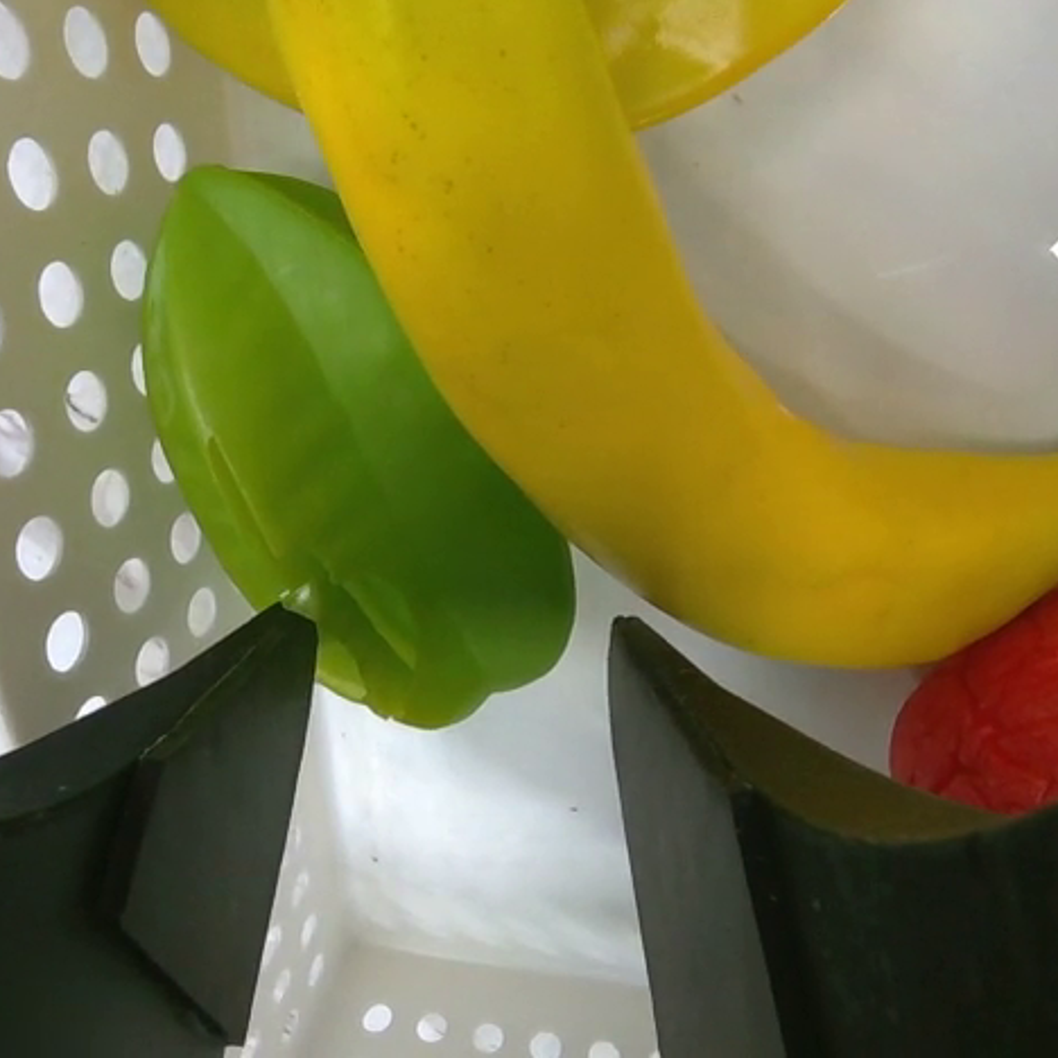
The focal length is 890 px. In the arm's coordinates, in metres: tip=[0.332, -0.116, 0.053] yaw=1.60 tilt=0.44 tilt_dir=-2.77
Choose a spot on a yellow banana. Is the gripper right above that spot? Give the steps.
Yellow banana: at (620, 403)
Going straight down, the gripper lands at: (454, 637)
Gap right in the image ~ 0.025 m
Gap up in the image ~ 0.050 m
Image right, in the arm's axes = (cos(yaw), sin(yaw)) = (cos(1.60), sin(1.60)) = (-0.029, 1.000)
Image up, in the arm's axes = (-sin(yaw), cos(yaw)) = (-1.000, -0.029)
Move = gap right * image right + gap up * image up = 0.025 * (-0.029, 1.000) + 0.050 * (-1.000, -0.029) = (-0.051, 0.024) m
Target = tip + move = (0.332, -0.116) + (-0.051, 0.024) = (0.281, -0.092) m
Length of the move = sqrt((-0.051)**2 + 0.024**2) = 0.056 m
Lined up (within 0.02 m)? 0.056 >= 0.02, so no
